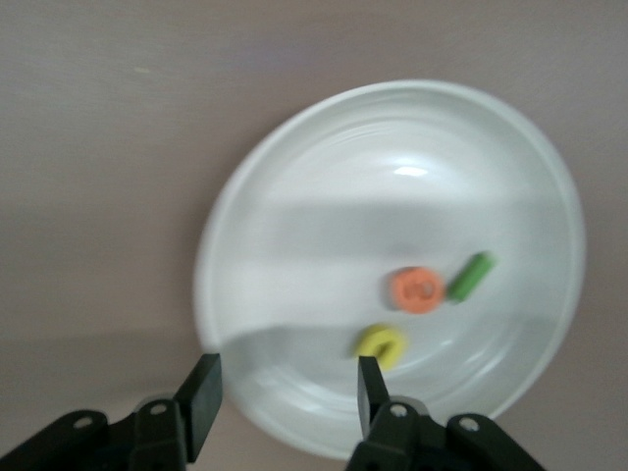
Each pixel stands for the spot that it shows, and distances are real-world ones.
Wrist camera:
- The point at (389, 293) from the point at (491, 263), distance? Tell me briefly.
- Close to 6.0 centimeters.
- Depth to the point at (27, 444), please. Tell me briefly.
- Close to 9.9 centimeters.
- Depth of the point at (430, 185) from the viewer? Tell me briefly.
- It's about 20.0 centimeters away.
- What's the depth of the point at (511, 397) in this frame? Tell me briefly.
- It's 21.5 centimeters away.
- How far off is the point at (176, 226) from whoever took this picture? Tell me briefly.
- It's 19.1 centimeters away.
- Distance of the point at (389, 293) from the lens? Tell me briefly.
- About 21.1 centimeters.
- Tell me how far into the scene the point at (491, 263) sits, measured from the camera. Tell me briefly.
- That's 21.3 centimeters.
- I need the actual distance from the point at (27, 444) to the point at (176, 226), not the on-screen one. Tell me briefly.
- I'd say 11.0 centimeters.
